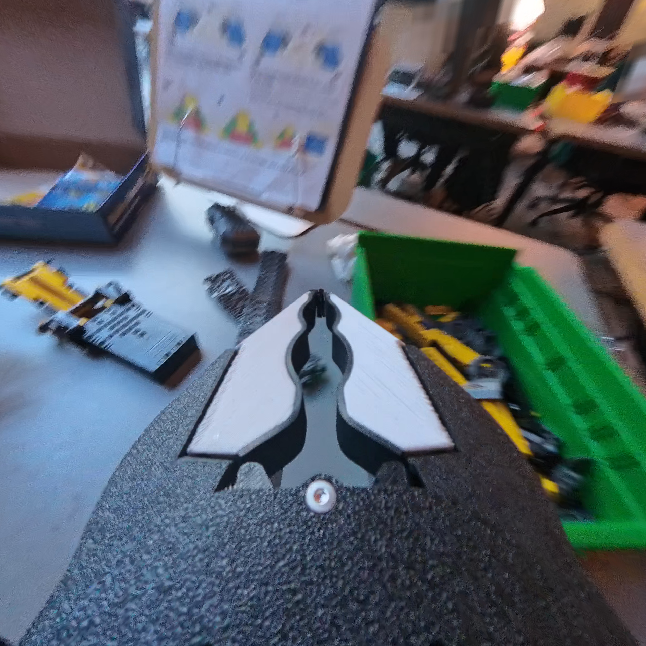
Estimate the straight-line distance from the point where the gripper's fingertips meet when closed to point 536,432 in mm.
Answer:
255

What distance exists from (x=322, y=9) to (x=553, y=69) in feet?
11.939

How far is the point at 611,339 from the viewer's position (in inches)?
15.75

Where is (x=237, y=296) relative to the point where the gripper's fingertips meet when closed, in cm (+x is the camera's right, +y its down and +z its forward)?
(-11.1, -2.1, 19.8)

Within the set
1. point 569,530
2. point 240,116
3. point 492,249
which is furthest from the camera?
point 240,116

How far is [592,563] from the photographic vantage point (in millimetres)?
222

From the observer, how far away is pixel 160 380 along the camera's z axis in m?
0.273

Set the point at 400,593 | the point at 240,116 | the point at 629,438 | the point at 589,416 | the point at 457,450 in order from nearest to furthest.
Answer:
the point at 400,593 → the point at 457,450 → the point at 629,438 → the point at 589,416 → the point at 240,116

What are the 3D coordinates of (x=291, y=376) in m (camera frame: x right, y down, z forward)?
(-0.010, 0.017, 0.084)

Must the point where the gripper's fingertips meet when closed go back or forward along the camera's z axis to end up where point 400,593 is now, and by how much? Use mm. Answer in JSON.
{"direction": "back", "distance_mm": 112}

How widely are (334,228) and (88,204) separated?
0.417 m

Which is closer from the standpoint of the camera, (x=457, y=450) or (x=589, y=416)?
(x=457, y=450)

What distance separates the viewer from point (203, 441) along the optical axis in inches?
2.57

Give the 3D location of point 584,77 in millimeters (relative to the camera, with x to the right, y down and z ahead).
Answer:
(2145, -2013, 2219)

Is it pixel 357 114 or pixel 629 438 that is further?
pixel 357 114

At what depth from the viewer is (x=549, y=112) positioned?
54.52 inches

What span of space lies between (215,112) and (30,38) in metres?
0.363

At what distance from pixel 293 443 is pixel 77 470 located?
0.856ft

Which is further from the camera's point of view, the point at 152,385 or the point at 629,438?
the point at 152,385

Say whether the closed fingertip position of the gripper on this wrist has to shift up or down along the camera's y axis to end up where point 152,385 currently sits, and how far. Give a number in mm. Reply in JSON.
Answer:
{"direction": "down", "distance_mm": 77}

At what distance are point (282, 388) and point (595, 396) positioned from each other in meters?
0.294

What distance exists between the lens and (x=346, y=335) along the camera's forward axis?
0.338ft

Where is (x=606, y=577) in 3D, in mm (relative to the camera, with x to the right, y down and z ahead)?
(227, 204, 217)

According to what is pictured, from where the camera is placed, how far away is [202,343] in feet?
1.035

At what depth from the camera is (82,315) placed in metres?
0.318

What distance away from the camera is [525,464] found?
0.061 metres

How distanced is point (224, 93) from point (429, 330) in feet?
1.420
